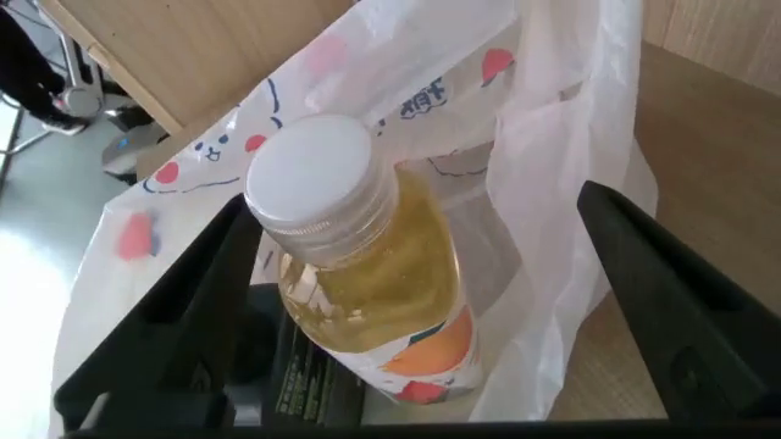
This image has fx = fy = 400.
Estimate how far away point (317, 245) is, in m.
0.107
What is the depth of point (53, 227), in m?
1.700
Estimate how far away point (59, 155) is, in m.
2.072
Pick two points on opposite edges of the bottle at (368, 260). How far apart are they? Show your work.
Actual span: about 6.0 cm
Edges: (281, 292), (448, 232)
Span in the image = sqrt((448 - 281)^2 + (292 - 232)^2) = 177 px
